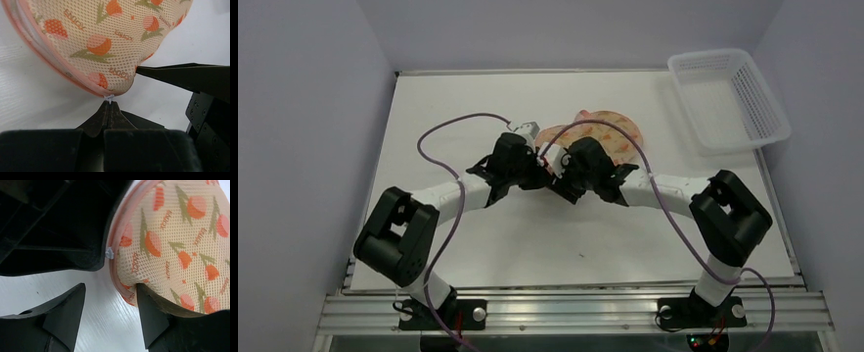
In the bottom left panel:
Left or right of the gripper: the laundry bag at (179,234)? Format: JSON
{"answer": "right"}
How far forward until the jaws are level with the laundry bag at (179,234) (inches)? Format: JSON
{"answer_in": 2.2}
